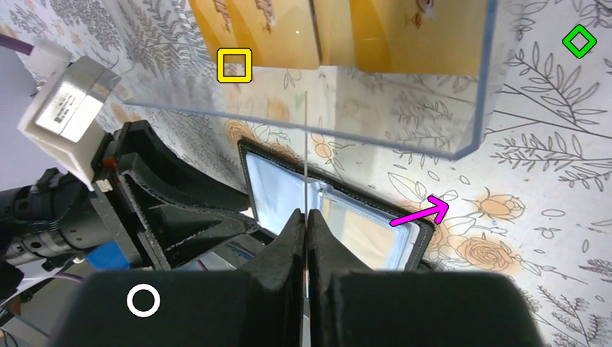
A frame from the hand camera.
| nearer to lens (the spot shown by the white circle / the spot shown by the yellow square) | spot shown by the white circle |
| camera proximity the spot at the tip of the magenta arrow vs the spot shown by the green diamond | spot shown by the green diamond |
